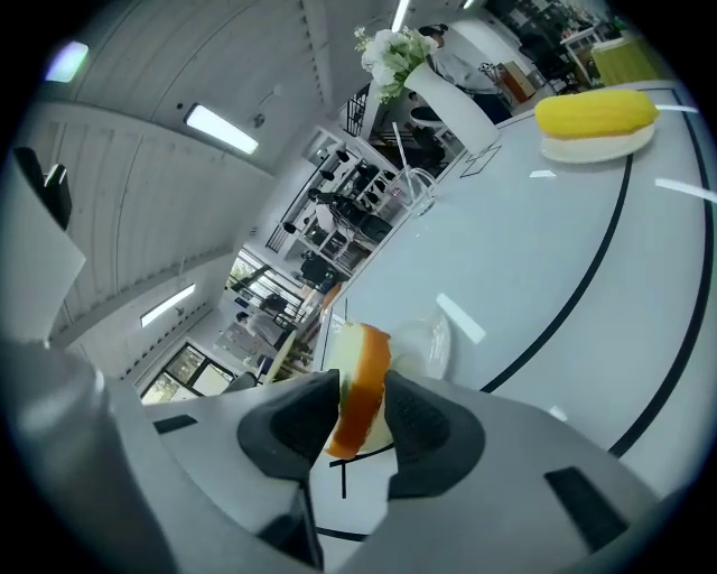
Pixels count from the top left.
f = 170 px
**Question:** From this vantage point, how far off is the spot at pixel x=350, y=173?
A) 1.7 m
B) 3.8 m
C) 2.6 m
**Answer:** C

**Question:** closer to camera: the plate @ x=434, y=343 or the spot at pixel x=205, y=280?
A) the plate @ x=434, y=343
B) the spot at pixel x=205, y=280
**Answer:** A

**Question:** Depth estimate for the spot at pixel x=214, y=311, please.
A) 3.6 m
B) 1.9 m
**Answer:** A

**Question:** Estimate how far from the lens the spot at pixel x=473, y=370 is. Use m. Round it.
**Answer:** 0.1 m.

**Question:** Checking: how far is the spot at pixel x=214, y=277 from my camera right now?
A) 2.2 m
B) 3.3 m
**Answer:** B

